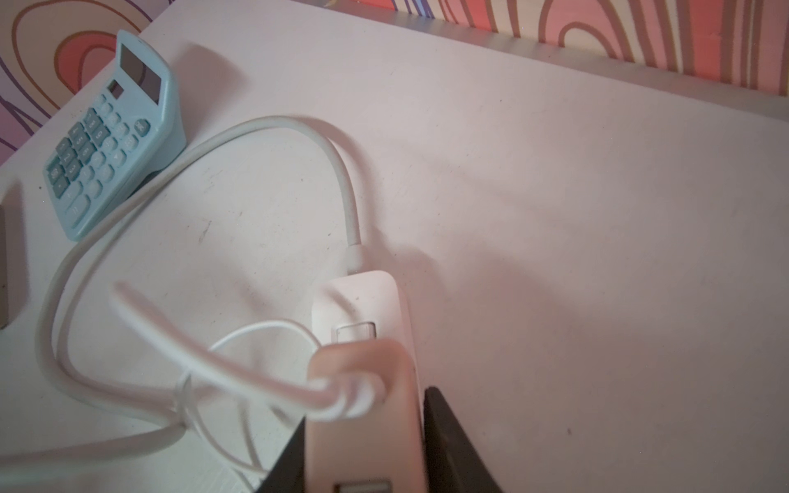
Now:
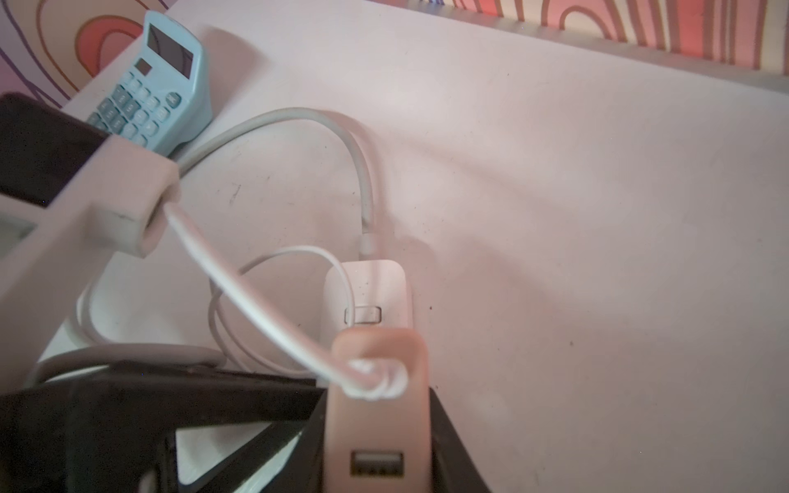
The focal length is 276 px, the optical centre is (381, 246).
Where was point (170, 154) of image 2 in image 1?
[139, 185]
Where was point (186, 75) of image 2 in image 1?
[155, 101]
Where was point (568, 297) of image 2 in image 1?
[567, 371]
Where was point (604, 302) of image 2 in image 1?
[610, 379]
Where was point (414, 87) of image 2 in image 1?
[399, 113]
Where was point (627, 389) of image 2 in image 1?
out of view
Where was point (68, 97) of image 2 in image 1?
[48, 116]
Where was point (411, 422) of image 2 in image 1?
moved
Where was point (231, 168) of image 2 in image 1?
[202, 201]
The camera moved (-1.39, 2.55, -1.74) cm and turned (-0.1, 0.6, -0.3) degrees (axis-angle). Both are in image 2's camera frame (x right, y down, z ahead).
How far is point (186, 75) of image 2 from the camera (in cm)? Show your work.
Match in image 1: (155, 101)
Lens distortion: small, but non-square pixels can throw off triangulation
Depth ≈ 21.9 cm
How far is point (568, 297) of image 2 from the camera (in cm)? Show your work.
Match in image 1: (567, 371)
Lens distortion: small
With the camera's turn undone = (567, 371) rotated by (0.1, -0.6, 0.3) degrees = (562, 371)
Parallax in y = 371 - 297 = 74 px
Pixels from centre = 371 - 246 = 125 px
Depth = (focal length * move down - pixels from centre * move ahead) / parallax = (276 * 2.55 - 125 * (-1.74)) / 74 = (703.8 - (-217.5)) / 74 = 921.3 / 74 = 12.4 cm
